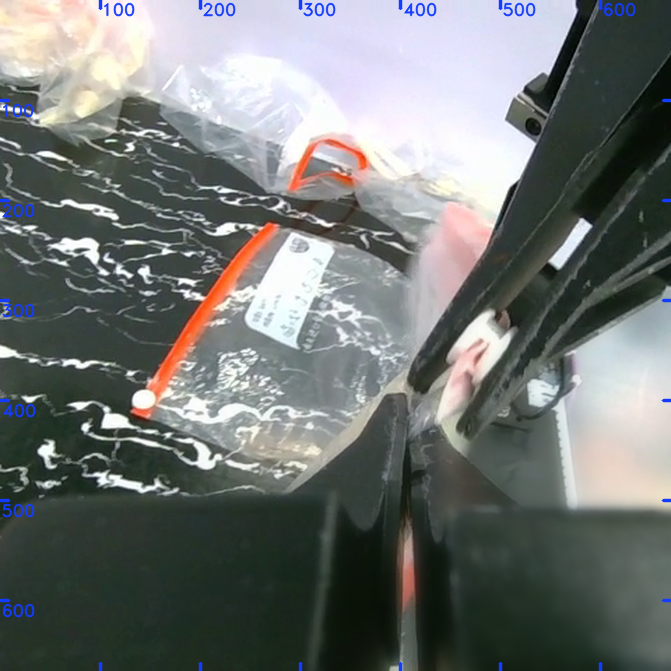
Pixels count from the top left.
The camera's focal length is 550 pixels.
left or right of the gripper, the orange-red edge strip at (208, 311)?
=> left
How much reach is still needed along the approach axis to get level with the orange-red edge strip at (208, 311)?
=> 27.2 cm
